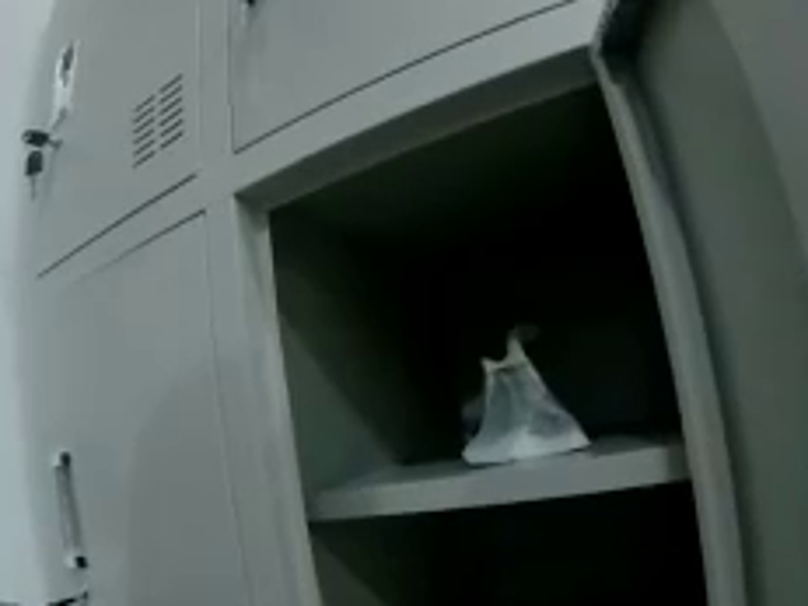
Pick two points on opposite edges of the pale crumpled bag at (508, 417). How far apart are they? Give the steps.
Physical size: about 7.5 cm
Edges: (468, 445), (549, 390)
Size in the image = sqrt((549 - 468)^2 + (445 - 390)^2) = 98 px
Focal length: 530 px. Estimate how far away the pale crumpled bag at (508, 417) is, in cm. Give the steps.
Depth = focal length * physical size / size in the image = 530 * 7.5 / 98 = 40.6 cm
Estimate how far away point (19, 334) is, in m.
0.470
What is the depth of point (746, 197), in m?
0.169
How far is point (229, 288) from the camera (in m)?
0.337
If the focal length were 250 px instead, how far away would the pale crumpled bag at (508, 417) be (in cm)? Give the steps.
Depth = focal length * physical size / size in the image = 250 * 7.5 / 98 = 19.1 cm
